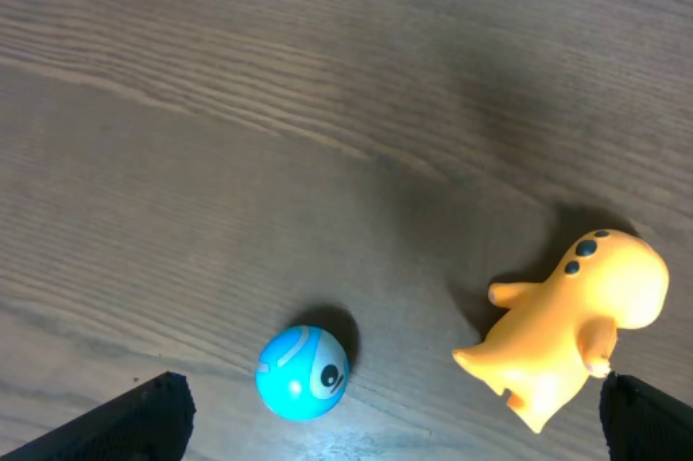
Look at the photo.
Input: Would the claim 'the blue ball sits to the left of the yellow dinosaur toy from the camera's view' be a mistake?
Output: no
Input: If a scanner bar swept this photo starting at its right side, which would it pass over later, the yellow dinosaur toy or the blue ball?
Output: the blue ball
